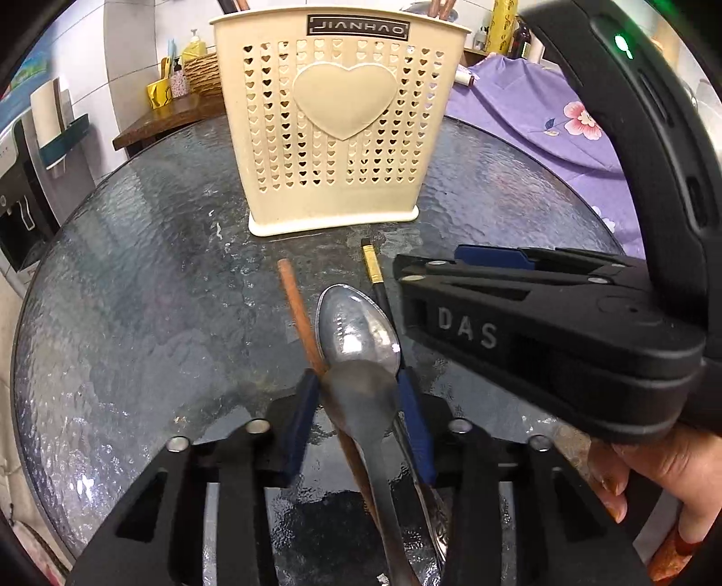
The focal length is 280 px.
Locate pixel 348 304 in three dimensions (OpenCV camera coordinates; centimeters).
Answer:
(-0.6, 0.1, 13.4)

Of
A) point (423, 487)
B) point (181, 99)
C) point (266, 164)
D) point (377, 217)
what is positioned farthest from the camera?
point (181, 99)

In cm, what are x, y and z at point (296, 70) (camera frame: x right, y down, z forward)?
(-3.3, -11.8, 10.1)

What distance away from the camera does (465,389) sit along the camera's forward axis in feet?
0.45

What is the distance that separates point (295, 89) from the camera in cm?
11.0

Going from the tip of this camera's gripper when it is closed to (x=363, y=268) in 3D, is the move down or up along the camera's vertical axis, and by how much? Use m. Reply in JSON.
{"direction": "up", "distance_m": 0.057}

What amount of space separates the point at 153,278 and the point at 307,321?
128 millimetres

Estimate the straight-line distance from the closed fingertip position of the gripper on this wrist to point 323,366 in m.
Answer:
0.02

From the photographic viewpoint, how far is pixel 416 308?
0.254 ft

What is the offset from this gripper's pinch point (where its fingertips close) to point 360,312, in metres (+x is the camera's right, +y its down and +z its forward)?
(0.000, -0.030, 0.002)

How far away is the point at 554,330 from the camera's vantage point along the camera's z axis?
4.2cm

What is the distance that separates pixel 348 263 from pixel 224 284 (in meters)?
0.08

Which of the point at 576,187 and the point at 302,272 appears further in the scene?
the point at 576,187

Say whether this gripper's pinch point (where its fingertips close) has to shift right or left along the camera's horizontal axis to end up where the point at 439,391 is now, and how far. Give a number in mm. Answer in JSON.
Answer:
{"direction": "right", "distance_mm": 41}

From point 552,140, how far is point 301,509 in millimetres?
865

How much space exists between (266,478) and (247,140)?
0.16 meters

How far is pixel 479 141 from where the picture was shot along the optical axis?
0.38m

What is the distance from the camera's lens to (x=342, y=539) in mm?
89

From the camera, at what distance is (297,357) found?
0.14m

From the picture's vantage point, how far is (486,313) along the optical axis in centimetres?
5.6

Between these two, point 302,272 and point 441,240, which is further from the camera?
point 441,240

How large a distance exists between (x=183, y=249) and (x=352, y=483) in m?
0.20

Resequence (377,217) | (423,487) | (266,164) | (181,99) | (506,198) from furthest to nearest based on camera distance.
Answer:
(181,99) → (506,198) → (377,217) → (266,164) → (423,487)

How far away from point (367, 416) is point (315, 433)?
0.03 meters

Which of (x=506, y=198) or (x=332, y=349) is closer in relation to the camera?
(x=332, y=349)

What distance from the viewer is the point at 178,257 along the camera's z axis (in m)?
0.18

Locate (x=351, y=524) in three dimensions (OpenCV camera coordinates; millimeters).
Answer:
(-4, 99, 94)
